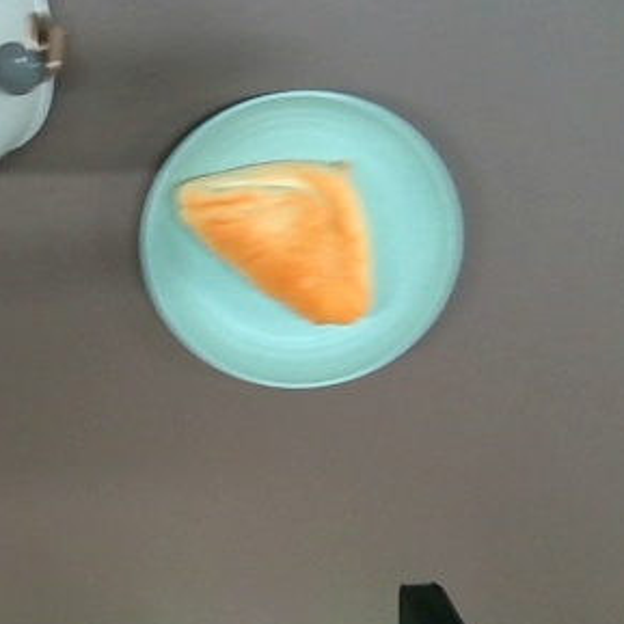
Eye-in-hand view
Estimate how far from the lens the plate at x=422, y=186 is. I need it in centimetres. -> About 52.3 centimetres.
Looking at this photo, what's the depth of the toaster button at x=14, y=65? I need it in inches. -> Around 15.0 inches.
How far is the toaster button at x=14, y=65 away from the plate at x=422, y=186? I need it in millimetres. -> ~267 millimetres
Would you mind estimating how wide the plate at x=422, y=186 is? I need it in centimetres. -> Approximately 20.7 centimetres.
